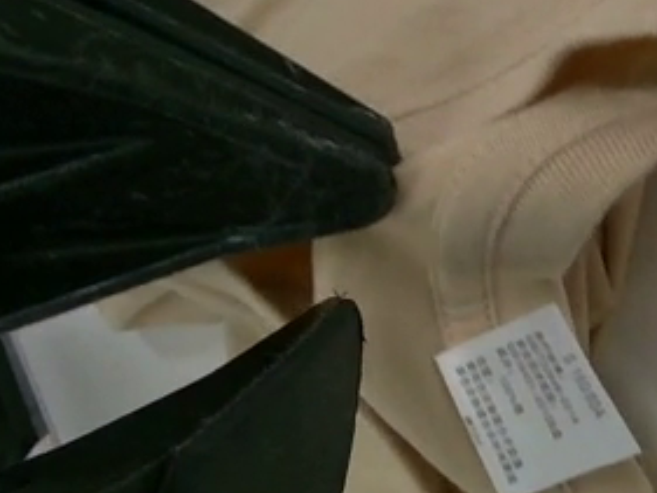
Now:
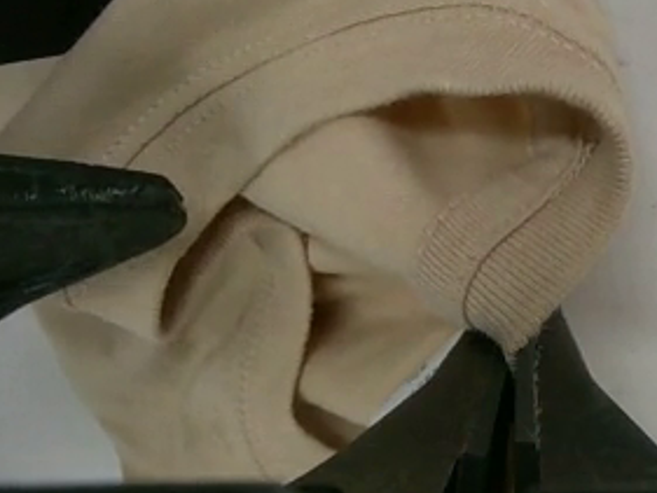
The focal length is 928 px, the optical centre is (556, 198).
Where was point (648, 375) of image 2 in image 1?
out of view
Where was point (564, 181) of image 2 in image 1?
moved
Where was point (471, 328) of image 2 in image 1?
on the gripper
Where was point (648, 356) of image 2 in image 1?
out of view
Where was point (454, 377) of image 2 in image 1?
on the gripper
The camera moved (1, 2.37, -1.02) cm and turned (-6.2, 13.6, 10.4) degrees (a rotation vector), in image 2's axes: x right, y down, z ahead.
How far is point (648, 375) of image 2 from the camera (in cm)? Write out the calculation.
Same point in image 1: out of view, so can't triangulate
Estimated depth ≈ 22.9 cm
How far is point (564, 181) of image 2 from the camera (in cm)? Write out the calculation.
Same point in image 1: it moved, so can't triangulate
Estimated depth ≈ 13.8 cm
